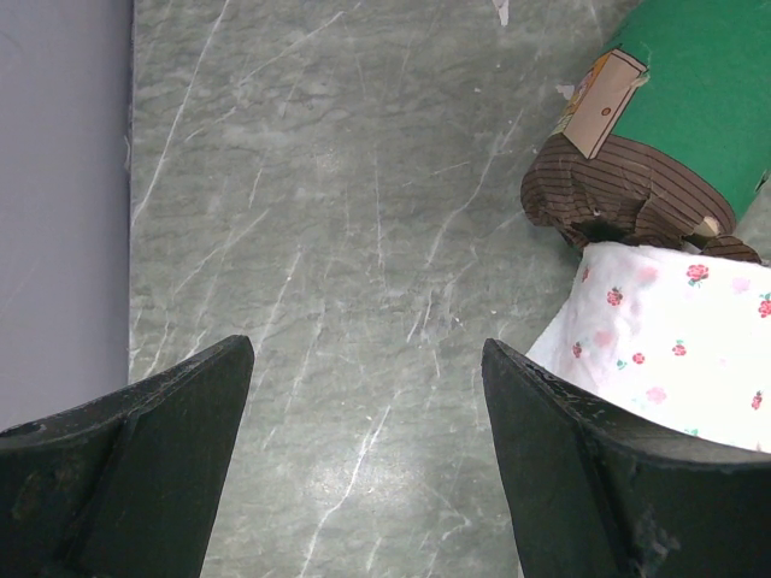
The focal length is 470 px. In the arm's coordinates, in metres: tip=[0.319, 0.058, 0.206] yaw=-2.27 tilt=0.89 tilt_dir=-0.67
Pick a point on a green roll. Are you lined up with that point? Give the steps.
Green roll: at (657, 121)
Spot straight below the gripper: (403, 323)
Gap right in the image ≈ 0.131 m
Gap up in the image ≈ 0.106 m
Image right, in the arm's axes = (cos(yaw), sin(yaw)) = (cos(-2.27), sin(-2.27)) = (-0.644, -0.765)
Image up, in the arm's axes = (-sin(yaw), cos(yaw)) = (0.765, -0.644)
Move = gap right × image right + gap up × image up = 0.131 × (-0.644, -0.765) + 0.106 × (0.765, -0.644) = (-0.003, -0.168) m
New position = tip + move = (0.319, 0.058) + (-0.003, -0.168) = (0.316, -0.110) m
Distance to move = √((-0.003)² + (-0.168)²) = 0.168 m
Lined up (within 0.02 m)? 0.168 ≥ 0.02, so no
